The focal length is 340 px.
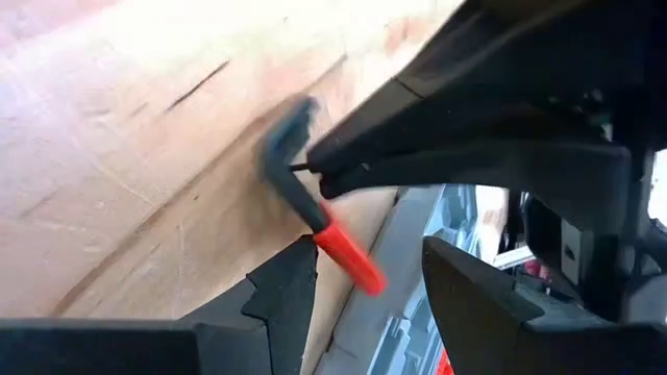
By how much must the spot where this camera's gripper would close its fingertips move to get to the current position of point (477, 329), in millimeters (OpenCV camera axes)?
(19, 10, -39)

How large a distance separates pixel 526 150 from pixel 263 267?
0.235ft

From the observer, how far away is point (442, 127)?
0.292ft

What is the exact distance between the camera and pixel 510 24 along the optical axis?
0.079m

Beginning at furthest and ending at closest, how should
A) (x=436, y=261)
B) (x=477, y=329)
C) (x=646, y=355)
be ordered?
1. (x=436, y=261)
2. (x=477, y=329)
3. (x=646, y=355)

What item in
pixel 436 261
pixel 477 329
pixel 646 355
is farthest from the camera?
pixel 436 261

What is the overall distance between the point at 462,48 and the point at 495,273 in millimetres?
57

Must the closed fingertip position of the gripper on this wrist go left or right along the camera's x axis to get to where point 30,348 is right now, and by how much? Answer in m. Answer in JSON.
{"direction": "left", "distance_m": 0.043}

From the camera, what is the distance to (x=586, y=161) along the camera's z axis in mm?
82

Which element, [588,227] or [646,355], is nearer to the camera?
[646,355]

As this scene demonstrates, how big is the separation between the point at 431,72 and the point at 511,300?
0.059 metres

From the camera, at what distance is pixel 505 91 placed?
83mm

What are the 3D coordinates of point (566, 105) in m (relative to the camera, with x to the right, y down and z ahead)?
(0.056, -0.021, 0.082)

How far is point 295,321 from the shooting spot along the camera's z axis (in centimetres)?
7.8

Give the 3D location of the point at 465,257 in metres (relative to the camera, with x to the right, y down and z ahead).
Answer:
(0.033, 0.017, 0.085)

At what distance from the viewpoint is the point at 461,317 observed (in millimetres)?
77

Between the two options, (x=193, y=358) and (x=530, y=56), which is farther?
(x=530, y=56)

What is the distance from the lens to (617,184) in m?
0.087

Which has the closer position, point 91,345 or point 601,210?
point 91,345

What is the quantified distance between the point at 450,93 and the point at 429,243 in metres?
0.042

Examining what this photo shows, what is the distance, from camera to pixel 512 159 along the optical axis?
0.289ft

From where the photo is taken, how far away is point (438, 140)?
9.0 cm

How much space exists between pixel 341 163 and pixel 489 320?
5.4 centimetres

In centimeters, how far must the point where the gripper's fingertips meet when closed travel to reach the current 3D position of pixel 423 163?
3.4

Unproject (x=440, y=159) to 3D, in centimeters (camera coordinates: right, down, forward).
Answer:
(2.8, -0.8, 9.1)
